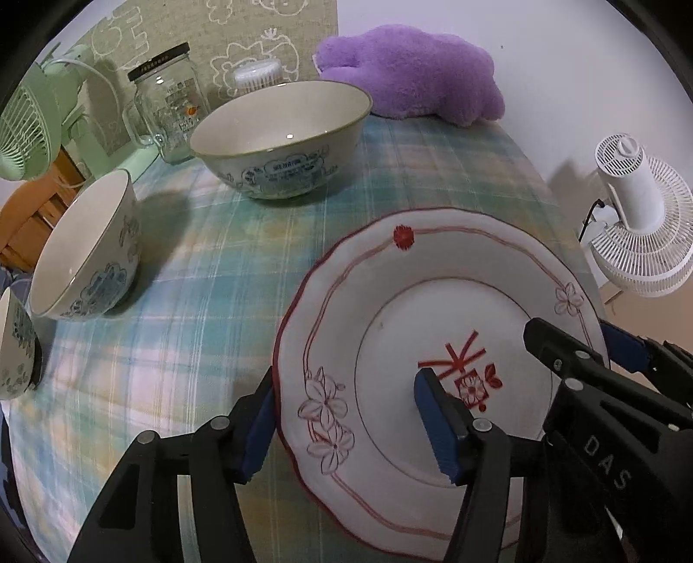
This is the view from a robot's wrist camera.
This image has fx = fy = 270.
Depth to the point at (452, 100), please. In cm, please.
It's 21.7cm away.
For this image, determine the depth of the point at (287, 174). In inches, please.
It's roughly 5.2in from the lens.
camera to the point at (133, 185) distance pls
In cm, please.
Approximately 22.9cm.
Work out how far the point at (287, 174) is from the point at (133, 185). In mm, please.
My estimate is 268mm.
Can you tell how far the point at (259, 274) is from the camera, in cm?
Maybe 16.0cm.
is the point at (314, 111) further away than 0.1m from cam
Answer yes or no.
Yes.
